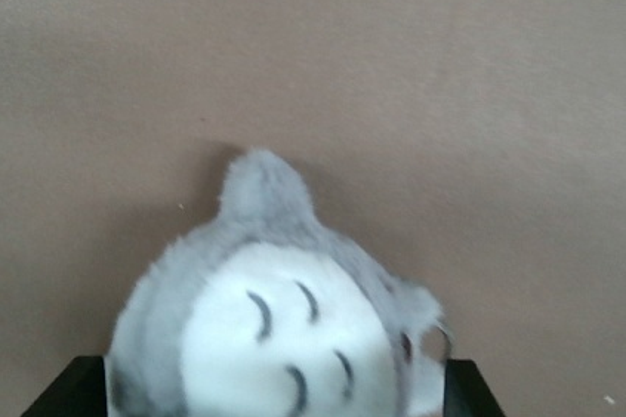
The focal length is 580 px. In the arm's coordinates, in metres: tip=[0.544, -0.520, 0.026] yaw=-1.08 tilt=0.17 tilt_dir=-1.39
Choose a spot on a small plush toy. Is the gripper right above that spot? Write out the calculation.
Small plush toy: pixel (271, 374)
Where the gripper would land: (275, 391)
Error right in the image ≈ -0.003 m
Error up in the image ≈ 0.018 m
Image right, in the arm's axes = (cos(yaw), sin(yaw)) = (cos(-1.08), sin(-1.08)) = (0.471, -0.882)
Image up, in the arm's axes = (-sin(yaw), cos(yaw)) = (0.882, 0.471)
Move = error right * image right + error up * image up = -0.003 * (0.471, -0.882) + 0.018 * (0.882, 0.471) = (0.014, 0.011) m
Goal = tip + move = (0.544, -0.520) + (0.014, 0.011) = (0.558, -0.509) m
Length of the move = sqrt(0.014^2 + 0.011^2) = 0.018 m
Lined up (within 0.02 m)? 0.018 < 0.02, so yes
